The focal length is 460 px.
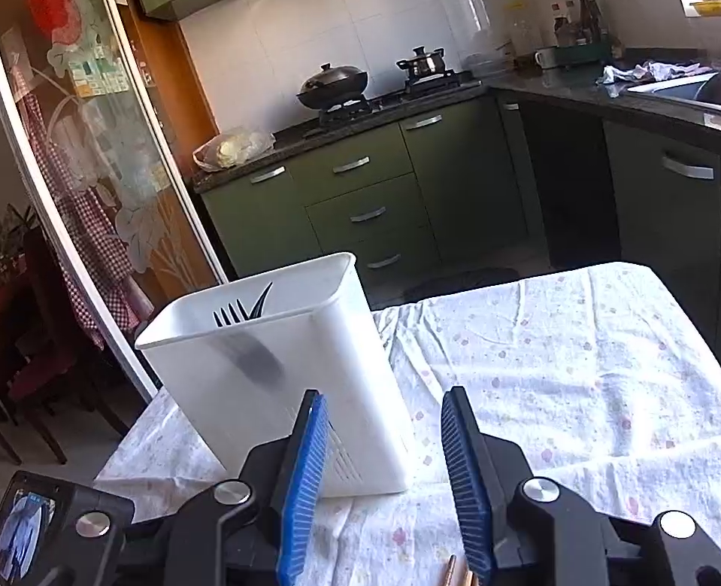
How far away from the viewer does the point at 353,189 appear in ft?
6.121

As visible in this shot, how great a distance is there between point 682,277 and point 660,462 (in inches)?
26.23

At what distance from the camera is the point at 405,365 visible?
1.414 feet

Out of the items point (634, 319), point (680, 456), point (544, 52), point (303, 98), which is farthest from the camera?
point (303, 98)

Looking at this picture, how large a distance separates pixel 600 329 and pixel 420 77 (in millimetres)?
1819

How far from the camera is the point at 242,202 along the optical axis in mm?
1877

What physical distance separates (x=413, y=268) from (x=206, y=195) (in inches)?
37.58

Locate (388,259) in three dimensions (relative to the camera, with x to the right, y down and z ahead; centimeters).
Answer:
(12.1, -14.7, 201.5)

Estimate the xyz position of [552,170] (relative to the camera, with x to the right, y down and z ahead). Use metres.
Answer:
(0.600, -0.387, 1.335)

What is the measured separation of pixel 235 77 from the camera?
214.7cm

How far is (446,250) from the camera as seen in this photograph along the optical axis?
1.997m

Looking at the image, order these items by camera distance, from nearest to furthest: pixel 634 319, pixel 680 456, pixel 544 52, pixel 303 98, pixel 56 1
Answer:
pixel 680 456, pixel 634 319, pixel 56 1, pixel 544 52, pixel 303 98

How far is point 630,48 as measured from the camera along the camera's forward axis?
136.9 centimetres

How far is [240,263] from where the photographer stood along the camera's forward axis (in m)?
2.011

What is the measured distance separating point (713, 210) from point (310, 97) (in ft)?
5.540

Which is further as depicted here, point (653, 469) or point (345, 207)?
point (345, 207)

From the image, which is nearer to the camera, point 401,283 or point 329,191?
point 329,191

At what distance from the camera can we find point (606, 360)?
33.4 centimetres

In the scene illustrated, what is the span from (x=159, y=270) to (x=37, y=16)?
971 mm

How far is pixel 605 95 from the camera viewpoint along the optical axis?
0.867 m

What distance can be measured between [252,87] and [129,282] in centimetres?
134.4

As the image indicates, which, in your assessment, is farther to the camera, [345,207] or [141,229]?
[345,207]

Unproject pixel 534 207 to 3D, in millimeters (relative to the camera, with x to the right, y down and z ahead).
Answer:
(678, -333, 1699)
